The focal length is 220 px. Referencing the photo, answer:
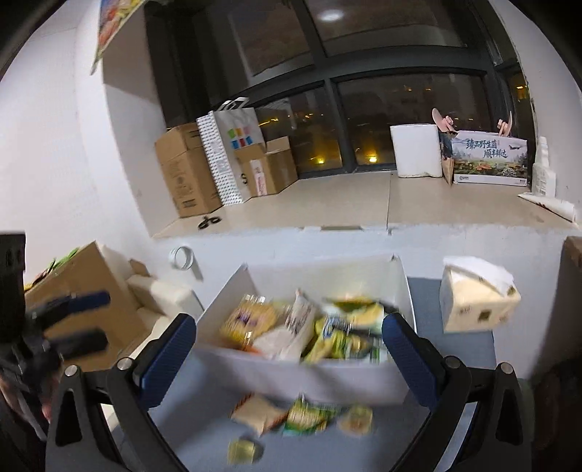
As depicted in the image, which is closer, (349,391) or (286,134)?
(349,391)

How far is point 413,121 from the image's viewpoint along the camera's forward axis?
656 millimetres

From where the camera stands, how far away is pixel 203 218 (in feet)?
2.69

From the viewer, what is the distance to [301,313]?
12.83 inches

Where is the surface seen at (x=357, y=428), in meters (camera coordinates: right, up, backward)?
(0.080, -0.203, -0.186)

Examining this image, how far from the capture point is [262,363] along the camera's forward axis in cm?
21.8

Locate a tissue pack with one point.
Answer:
(477, 298)

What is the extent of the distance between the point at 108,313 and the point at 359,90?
133.6 cm

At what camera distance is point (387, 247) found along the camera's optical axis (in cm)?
41.0

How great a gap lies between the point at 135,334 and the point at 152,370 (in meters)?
0.97

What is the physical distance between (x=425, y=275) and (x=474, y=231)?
0.466ft

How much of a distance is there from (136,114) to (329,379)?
44.46 inches

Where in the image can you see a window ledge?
(327,200)

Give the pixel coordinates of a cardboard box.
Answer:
(87,287)

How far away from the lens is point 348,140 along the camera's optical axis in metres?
0.81

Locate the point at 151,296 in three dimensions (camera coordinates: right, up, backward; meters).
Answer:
(-0.656, -0.218, -0.932)

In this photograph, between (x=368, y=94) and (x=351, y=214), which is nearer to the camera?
(x=351, y=214)

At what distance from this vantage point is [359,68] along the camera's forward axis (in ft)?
1.97

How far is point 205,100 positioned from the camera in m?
0.97

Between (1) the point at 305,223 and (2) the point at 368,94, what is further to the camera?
(2) the point at 368,94
